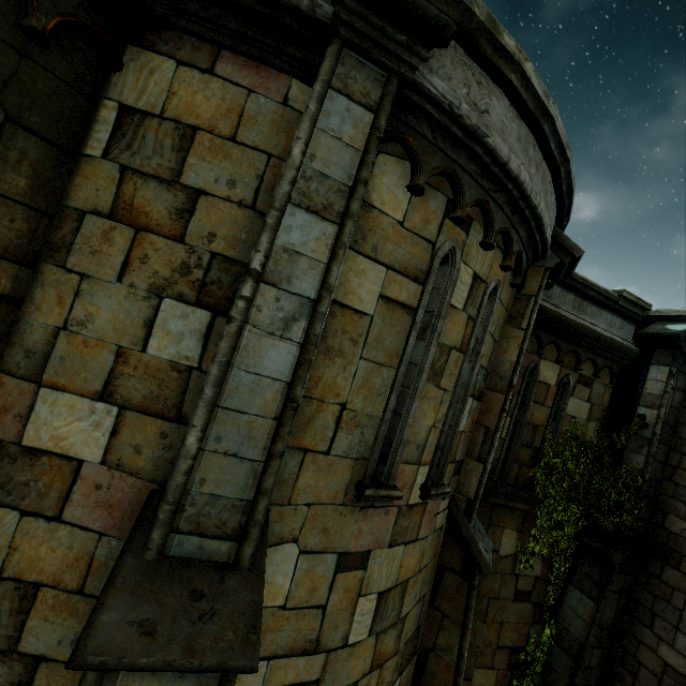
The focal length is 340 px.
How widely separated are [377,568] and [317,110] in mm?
4113

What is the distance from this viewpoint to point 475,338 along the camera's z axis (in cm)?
394

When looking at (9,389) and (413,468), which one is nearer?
(9,389)

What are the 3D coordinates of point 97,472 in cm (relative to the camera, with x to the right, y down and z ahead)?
(-181, 95, 252)

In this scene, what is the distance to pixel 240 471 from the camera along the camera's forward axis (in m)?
2.43

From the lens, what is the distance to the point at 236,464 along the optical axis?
7.95ft

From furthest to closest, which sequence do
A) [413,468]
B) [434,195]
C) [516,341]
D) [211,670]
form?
[516,341], [413,468], [434,195], [211,670]

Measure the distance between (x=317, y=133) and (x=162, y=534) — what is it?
2962 mm

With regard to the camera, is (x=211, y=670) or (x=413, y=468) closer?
(x=211, y=670)

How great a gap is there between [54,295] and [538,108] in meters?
4.55

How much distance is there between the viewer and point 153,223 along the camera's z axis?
2.59 metres

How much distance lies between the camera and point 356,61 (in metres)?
2.52

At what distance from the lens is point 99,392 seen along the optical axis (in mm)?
2531

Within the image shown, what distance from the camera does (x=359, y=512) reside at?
128 inches

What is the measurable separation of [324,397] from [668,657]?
8229mm

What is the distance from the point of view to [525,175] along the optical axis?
3.50m

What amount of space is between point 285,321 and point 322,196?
3.10 ft

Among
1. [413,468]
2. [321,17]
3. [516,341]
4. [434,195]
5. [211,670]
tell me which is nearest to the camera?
[211,670]

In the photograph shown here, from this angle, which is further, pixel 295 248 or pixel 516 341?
pixel 516 341

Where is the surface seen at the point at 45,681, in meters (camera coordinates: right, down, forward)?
(-2.06, 2.34, 2.38)

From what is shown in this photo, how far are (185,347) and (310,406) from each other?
1.09 meters

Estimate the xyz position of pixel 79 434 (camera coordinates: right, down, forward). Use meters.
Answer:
(-1.93, 0.67, 2.52)

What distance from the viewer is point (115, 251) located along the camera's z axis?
2.56m
